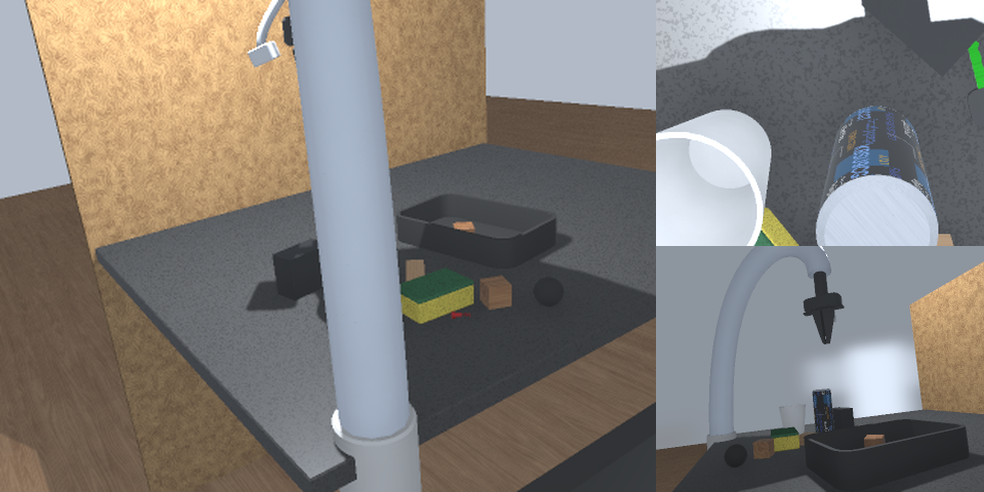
The distance separating the can at (x=876, y=202) and the cup at (x=691, y=194) is roughly 162 millimeters.
Measured point to point, pixel (x=807, y=82) and pixel (x=907, y=191) are 145 millimeters apart.
Seen from the camera, the cup at (x=691, y=194) lies at a depth of 364 millimeters.
From where the picture was taken, the can at (x=876, y=202) is about 239 millimeters away.
Out of pixel (x=907, y=191) and pixel (x=807, y=82), the one further from the camera is pixel (x=807, y=82).
Pixel (x=929, y=157) lies at roughly 371 millimeters from the camera.
